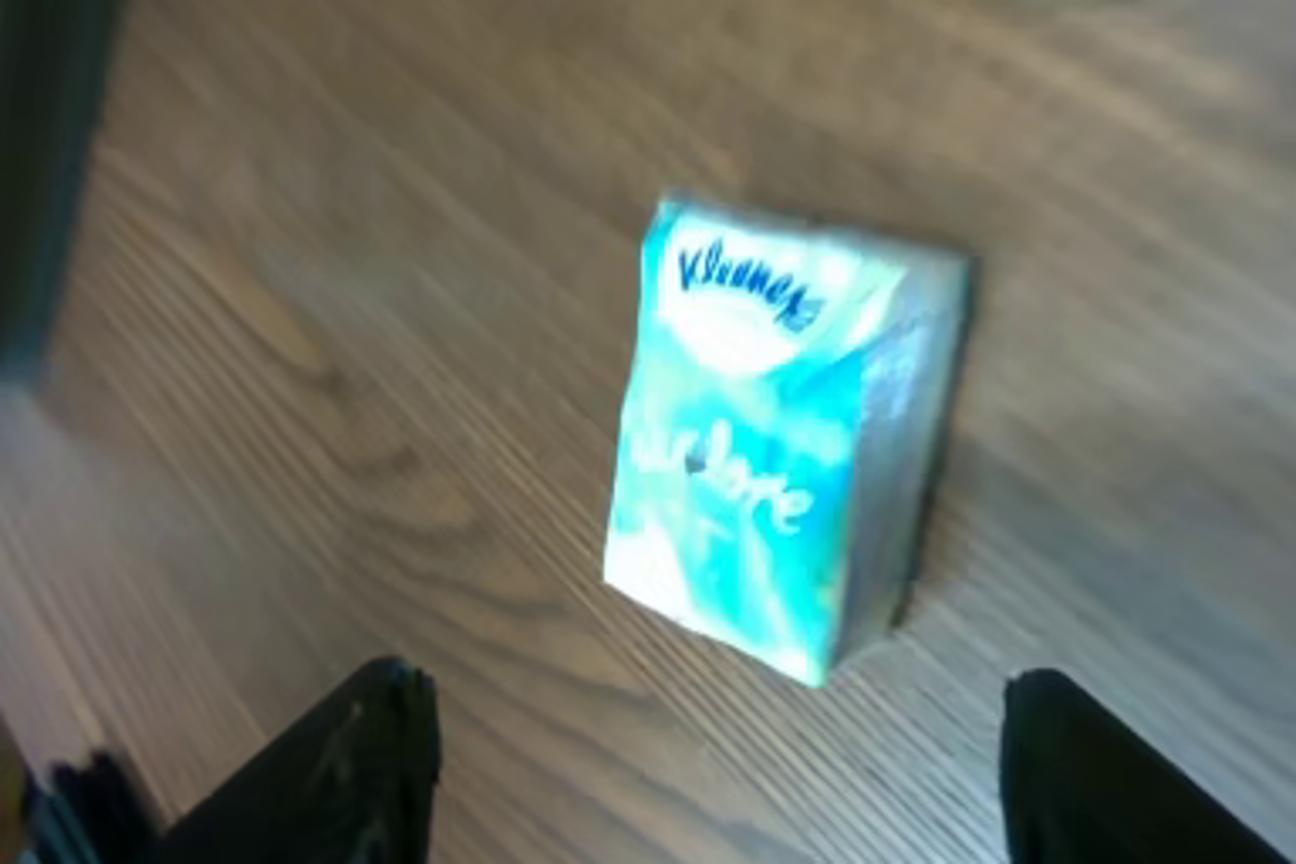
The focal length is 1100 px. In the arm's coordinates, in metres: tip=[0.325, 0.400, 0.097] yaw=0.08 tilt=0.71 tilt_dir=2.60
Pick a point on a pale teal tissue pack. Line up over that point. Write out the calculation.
Pale teal tissue pack: pixel (801, 318)
Spot straight below the gripper: (1103, 516)
Offset right in the picture ≈ -0.040 m
Offset up in the picture ≈ 0.031 m
Picture right, in the arm's axes = (cos(yaw), sin(yaw)) = (cos(0.08), sin(0.08)) = (0.997, 0.080)
Picture up, in the arm's axes = (-sin(yaw), cos(yaw)) = (-0.080, 0.997)
Move = offset right · picture right + offset up · picture up = -0.040 · (0.997, 0.080) + 0.031 · (-0.080, 0.997) = (-0.042, 0.028) m
Target = tip + move = (0.325, 0.400) + (-0.042, 0.028) = (0.283, 0.428) m
Distance to move = √((-0.042)² + 0.028²) = 0.050 m
Lined up before the move (within 0.02 m)? 0.050 ≥ 0.02, so no
